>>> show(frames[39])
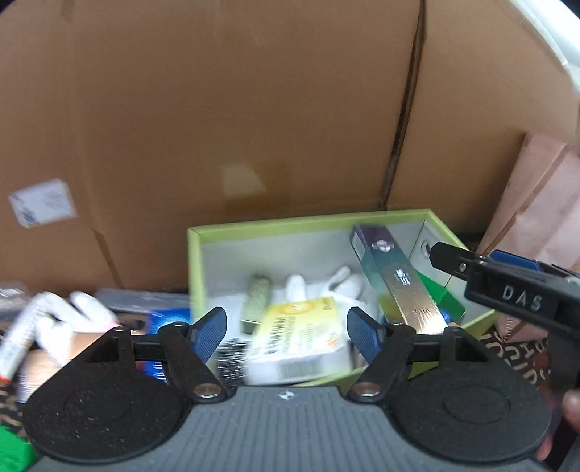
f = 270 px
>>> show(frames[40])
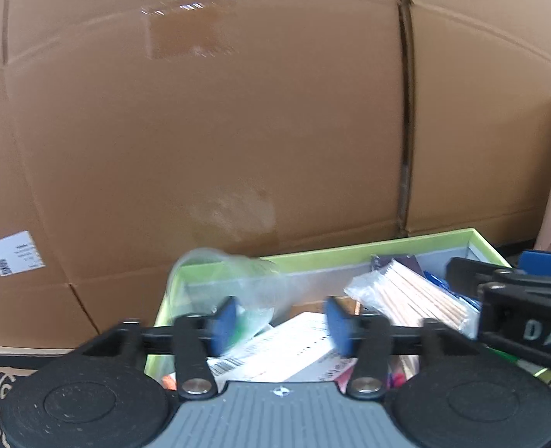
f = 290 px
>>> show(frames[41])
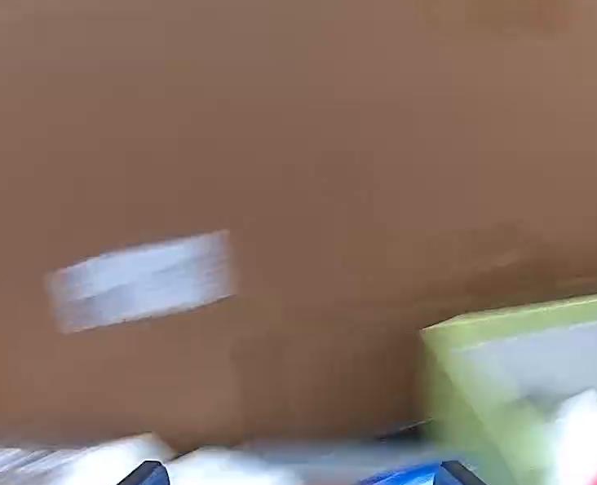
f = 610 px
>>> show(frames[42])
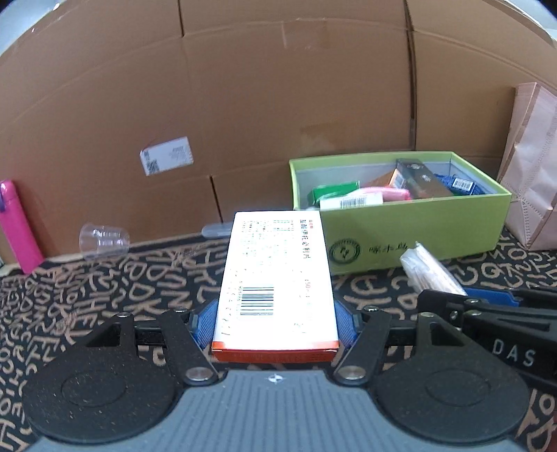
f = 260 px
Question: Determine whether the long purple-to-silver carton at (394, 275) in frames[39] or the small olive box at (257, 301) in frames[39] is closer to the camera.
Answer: long purple-to-silver carton

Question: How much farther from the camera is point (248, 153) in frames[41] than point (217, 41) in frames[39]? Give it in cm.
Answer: 16.3

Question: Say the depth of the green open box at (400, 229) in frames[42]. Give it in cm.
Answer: 24.6

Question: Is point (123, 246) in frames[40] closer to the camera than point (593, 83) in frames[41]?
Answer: yes

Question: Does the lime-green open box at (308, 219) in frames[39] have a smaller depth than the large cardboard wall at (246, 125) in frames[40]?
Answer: no

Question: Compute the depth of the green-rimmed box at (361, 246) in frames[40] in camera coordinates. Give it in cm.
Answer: 23.2

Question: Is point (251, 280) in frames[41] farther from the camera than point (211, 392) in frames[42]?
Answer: yes

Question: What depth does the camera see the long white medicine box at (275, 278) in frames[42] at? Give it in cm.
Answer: 13.8

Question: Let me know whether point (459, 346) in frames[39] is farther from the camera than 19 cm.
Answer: no

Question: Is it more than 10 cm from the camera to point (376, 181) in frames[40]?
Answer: yes

